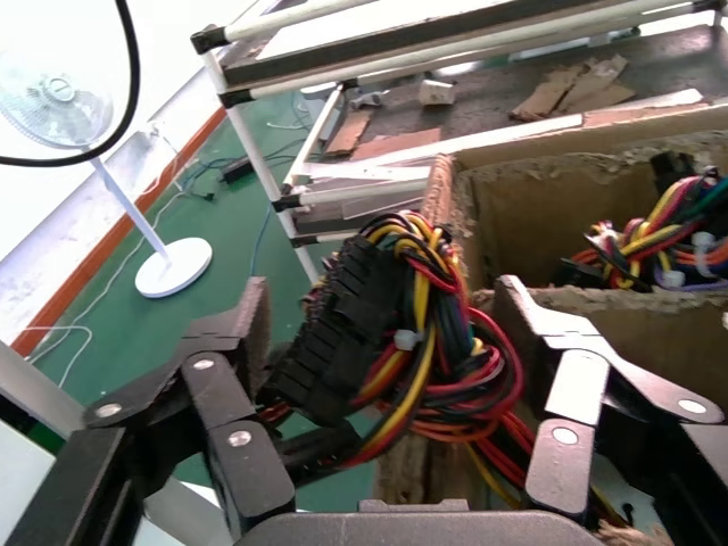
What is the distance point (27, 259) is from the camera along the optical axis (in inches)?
74.51

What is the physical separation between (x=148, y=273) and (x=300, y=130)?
104.1 centimetres

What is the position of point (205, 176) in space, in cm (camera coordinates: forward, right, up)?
(254.0, -82.0, 49.6)

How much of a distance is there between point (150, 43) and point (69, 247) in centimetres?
114.7

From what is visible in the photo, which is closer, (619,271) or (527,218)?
(619,271)

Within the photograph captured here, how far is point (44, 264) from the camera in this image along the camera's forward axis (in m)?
1.956

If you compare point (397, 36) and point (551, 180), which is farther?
point (397, 36)

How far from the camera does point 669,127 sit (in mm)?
210

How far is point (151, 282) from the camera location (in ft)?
6.347

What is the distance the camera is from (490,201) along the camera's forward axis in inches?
9.69

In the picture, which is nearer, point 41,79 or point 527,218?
point 527,218

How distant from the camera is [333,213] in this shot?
45.72 inches

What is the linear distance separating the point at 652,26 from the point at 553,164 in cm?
158.6

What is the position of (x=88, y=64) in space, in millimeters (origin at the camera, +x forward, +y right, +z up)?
(1605, -910, 689)

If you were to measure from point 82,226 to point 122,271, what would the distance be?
0.262m

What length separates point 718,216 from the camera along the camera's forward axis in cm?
16.5

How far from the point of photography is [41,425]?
0.523 metres
